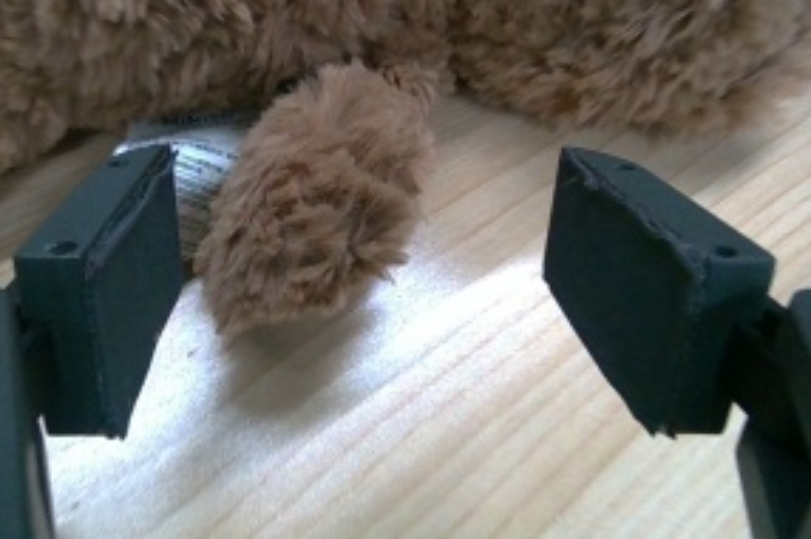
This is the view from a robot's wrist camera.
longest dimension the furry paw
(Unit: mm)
About 53 mm

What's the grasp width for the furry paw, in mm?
About 36 mm

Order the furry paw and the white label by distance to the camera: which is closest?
The furry paw

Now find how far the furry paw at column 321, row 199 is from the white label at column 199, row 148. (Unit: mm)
About 44 mm

